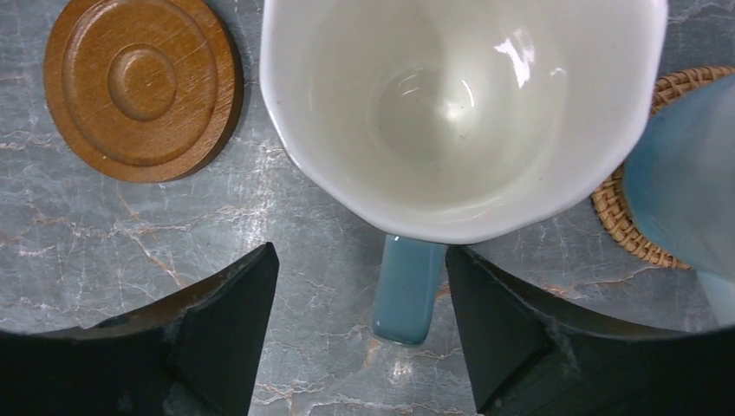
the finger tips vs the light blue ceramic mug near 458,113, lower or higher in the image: lower
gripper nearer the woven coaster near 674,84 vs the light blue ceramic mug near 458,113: light blue ceramic mug
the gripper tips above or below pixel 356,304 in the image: above
